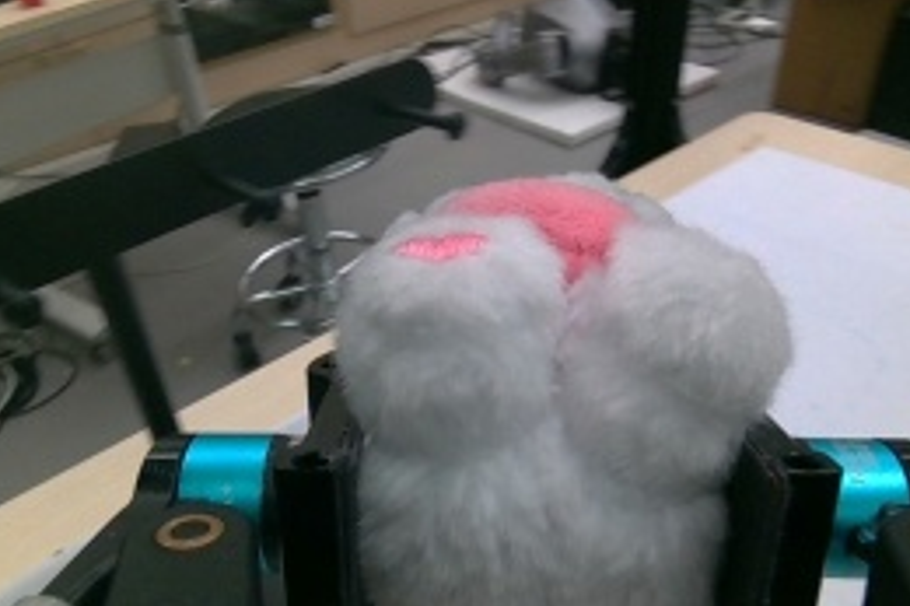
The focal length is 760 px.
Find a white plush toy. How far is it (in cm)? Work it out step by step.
Position in the image: (568, 348)
Edges: (343, 377), (722, 479)
Span in the image = sqrt((722 - 343)^2 + (479 - 377)^2) = 392 px
Physical span: about 3.9 cm
Depth = focal length * physical span / span in the image = 760 * 3.9 / 392 = 7.6 cm
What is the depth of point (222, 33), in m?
2.45
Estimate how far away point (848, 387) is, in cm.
40.3
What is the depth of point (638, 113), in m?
1.43
